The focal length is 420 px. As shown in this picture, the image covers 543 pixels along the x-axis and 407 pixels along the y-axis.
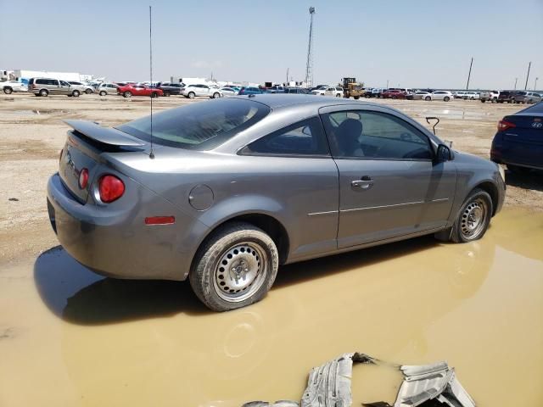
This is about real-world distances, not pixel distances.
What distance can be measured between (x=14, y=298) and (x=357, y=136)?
10.2ft

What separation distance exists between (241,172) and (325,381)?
1.46m

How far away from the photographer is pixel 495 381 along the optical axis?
8.50 feet

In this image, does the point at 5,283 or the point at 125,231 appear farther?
the point at 5,283

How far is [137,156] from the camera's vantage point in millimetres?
2773

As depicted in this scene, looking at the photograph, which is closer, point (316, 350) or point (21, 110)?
point (316, 350)

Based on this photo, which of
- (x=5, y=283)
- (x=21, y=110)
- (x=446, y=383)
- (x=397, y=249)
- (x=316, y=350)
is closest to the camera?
(x=446, y=383)

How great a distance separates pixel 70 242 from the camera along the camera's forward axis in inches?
112

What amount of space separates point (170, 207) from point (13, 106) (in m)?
25.3

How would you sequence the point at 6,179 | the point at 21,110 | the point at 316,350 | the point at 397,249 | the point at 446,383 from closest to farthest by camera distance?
1. the point at 446,383
2. the point at 316,350
3. the point at 397,249
4. the point at 6,179
5. the point at 21,110

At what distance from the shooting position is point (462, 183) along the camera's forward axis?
4.45 meters

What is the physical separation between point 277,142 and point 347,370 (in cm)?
169

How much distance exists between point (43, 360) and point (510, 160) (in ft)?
24.2

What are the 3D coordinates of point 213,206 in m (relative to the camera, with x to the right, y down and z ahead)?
(-0.40, 0.02, 2.94)

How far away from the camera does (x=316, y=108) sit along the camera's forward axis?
3.53 meters

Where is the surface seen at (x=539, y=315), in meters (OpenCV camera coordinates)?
(2.13, 0.90, 3.38)

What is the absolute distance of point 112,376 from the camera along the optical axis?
2.52m

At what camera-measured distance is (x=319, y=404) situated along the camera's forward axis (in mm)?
2238

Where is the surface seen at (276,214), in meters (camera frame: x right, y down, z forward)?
(0.04, 0.09, 3.21)

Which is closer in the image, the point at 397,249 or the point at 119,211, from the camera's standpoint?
the point at 119,211

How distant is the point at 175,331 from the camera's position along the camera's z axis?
9.78 ft

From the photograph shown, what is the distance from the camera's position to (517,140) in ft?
23.3

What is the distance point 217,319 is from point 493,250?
3.33m
